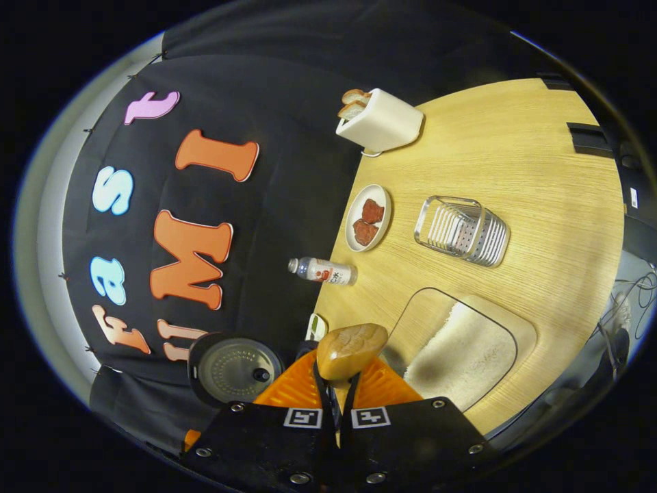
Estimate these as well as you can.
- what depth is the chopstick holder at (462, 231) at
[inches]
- 11.8 inches
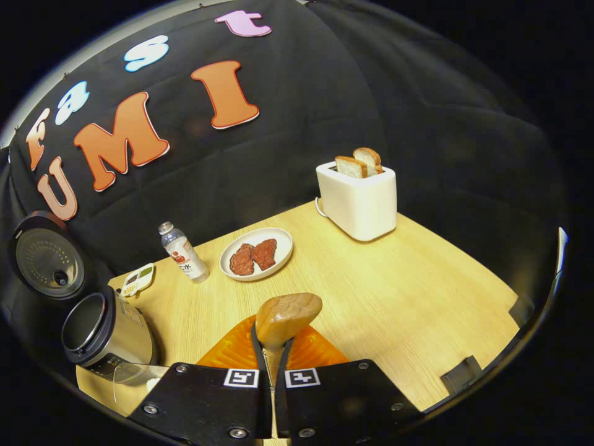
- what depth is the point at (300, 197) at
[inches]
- 27.6 inches
